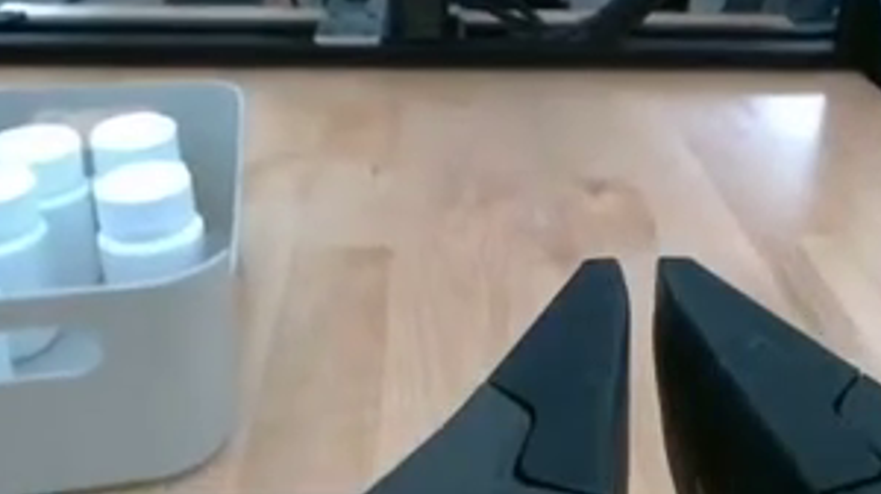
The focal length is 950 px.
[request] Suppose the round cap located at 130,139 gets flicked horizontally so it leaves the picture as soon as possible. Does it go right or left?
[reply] left
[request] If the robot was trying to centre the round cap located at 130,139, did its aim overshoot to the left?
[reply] no
